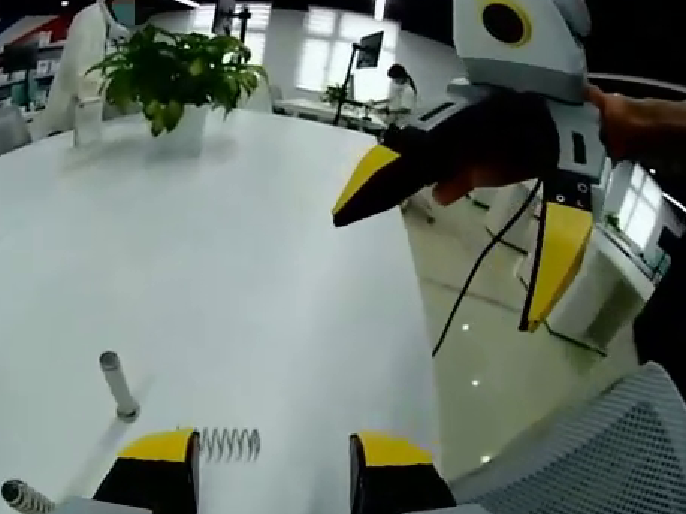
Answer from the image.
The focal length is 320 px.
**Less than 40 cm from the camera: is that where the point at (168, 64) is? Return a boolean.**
False

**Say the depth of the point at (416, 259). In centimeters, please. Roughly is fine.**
235 cm

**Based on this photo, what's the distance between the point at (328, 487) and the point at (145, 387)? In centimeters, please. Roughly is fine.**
14 cm

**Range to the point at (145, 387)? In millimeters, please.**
173 mm

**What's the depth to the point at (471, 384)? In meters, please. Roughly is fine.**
1.40 m

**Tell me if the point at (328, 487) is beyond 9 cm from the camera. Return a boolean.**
True

